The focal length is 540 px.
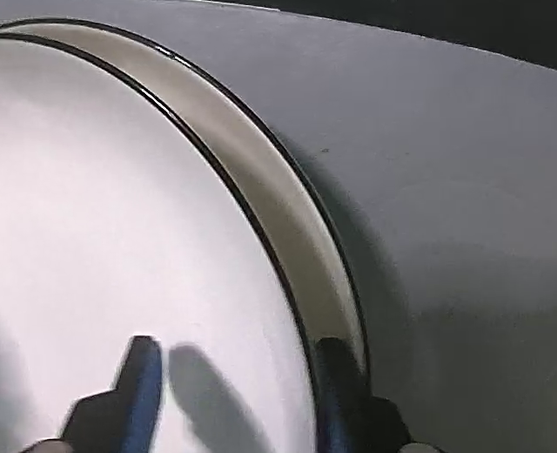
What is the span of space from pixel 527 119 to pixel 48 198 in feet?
0.415

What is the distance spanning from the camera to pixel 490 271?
136 millimetres

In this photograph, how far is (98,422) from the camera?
8.9 centimetres

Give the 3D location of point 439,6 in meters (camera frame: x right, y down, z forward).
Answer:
(0.111, -0.147, 0.333)

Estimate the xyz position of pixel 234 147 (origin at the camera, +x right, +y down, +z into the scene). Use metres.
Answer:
(-0.009, -0.016, 0.109)

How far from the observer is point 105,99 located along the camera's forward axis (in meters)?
0.107

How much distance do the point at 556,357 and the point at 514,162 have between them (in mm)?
56

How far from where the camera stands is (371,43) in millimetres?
133

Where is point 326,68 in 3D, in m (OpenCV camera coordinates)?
(0.013, -0.041, 0.136)

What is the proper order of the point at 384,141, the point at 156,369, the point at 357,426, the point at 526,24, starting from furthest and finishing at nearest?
the point at 526,24 → the point at 384,141 → the point at 156,369 → the point at 357,426

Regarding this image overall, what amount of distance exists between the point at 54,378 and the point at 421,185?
0.118m

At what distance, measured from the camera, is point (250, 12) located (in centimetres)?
13.9

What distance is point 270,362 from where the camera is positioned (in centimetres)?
11.5

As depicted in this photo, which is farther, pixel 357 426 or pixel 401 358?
pixel 401 358

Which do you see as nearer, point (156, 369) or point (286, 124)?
point (156, 369)

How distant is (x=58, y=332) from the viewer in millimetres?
144

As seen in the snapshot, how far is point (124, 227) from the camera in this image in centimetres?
12.9

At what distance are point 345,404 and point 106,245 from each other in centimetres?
7.3

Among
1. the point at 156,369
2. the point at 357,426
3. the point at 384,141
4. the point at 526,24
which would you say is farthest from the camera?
the point at 526,24

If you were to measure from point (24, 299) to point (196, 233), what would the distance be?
6.5 centimetres

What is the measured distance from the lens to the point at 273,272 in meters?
0.106

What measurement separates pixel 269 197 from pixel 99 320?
0.063 m

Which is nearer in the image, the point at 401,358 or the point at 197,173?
the point at 197,173
